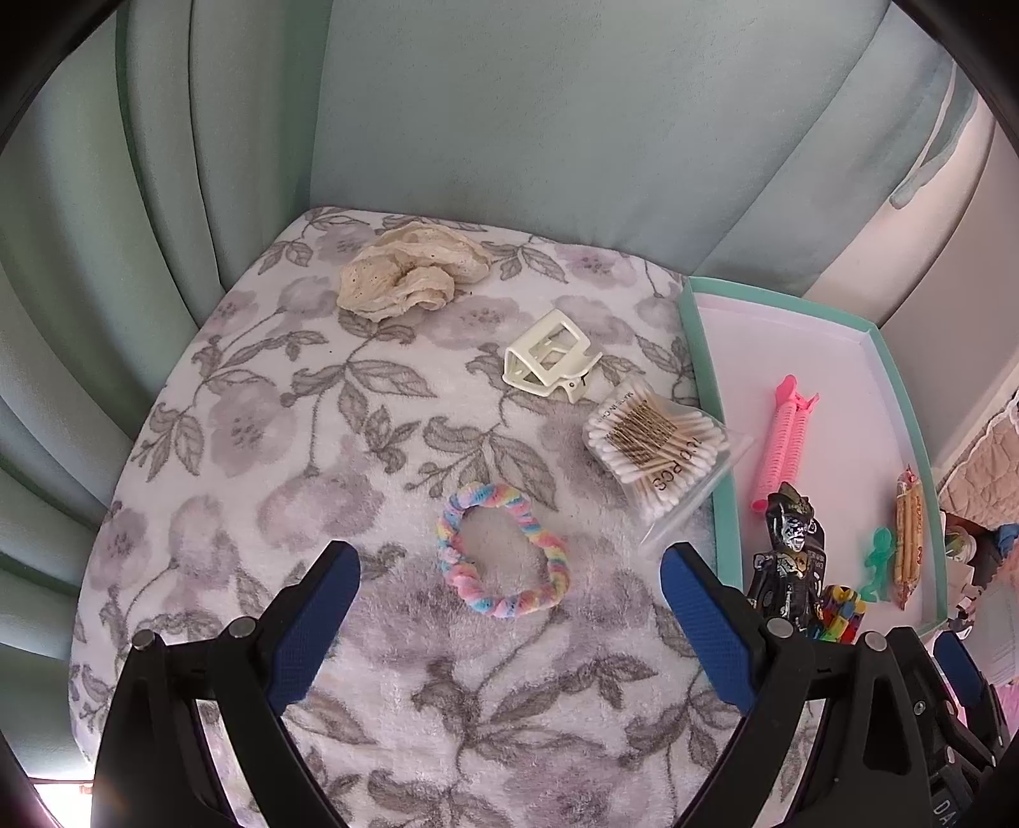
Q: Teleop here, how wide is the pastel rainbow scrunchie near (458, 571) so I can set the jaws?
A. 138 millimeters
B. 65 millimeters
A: B
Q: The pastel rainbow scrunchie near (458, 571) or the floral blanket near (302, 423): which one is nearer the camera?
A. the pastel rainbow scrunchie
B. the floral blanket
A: A
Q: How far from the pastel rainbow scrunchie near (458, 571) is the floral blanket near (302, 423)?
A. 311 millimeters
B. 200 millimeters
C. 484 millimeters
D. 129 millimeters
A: D
